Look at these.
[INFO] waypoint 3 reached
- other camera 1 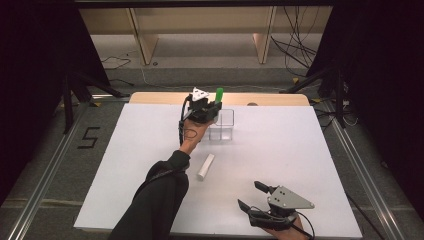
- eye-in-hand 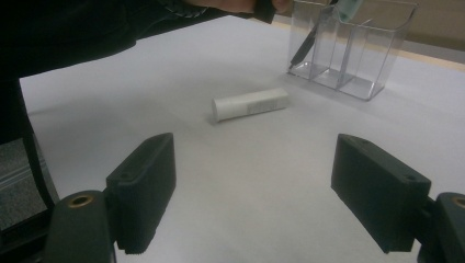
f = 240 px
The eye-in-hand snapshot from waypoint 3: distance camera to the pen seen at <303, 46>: 32.2 cm
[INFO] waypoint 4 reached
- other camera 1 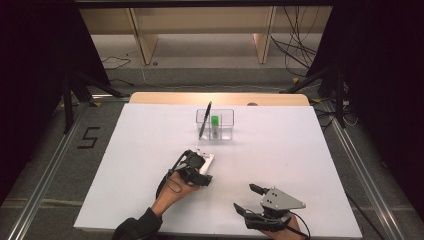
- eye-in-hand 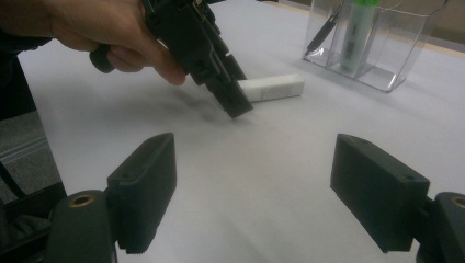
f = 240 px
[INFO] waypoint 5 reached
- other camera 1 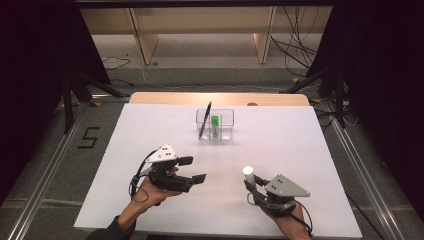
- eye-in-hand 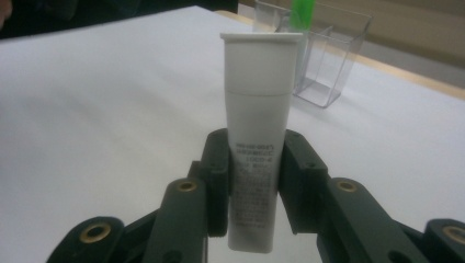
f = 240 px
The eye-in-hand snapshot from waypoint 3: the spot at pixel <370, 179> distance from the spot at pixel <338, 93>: 26.5 cm
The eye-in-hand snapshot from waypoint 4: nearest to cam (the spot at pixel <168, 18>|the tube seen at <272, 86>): The spot at pixel <168, 18>
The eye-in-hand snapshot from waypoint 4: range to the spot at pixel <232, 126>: 23.5 cm
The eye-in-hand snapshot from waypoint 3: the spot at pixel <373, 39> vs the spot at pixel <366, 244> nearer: The spot at pixel <366, 244>
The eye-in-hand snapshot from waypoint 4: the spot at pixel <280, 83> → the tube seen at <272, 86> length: 1.0 cm
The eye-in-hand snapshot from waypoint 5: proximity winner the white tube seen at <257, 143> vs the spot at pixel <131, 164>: The white tube seen at <257, 143>
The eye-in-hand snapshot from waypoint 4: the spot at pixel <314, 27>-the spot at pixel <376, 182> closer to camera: The spot at pixel <376, 182>
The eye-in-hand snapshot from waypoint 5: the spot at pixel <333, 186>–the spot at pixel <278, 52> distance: 4.1 cm
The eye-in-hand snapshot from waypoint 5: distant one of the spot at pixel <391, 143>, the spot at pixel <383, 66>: The spot at pixel <383, 66>
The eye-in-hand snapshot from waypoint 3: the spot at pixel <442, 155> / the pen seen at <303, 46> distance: 19.8 cm
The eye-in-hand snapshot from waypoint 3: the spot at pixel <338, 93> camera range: 31.5 cm
